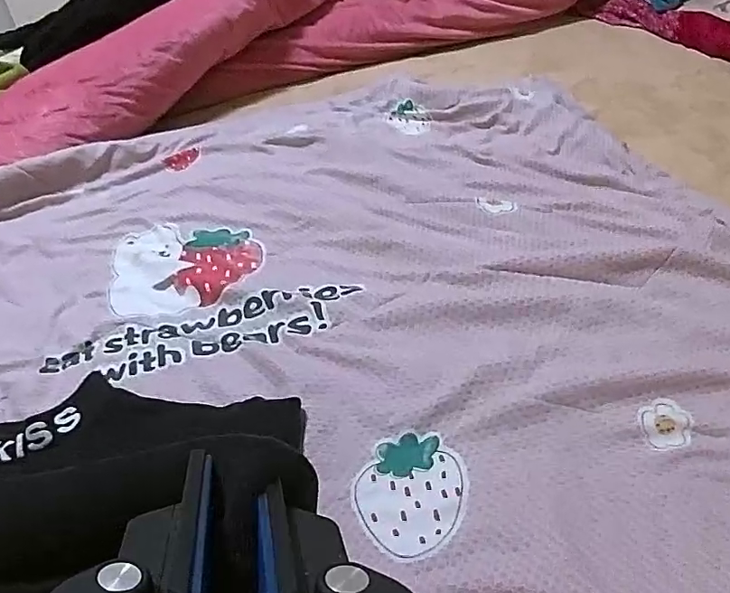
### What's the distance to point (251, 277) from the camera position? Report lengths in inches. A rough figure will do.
~17 inches

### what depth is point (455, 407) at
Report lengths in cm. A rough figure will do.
~31 centimetres

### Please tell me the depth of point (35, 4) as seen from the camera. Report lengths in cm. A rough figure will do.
~199 centimetres

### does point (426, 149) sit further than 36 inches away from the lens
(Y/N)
N

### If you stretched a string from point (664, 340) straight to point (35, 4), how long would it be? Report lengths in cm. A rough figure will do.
~275 centimetres

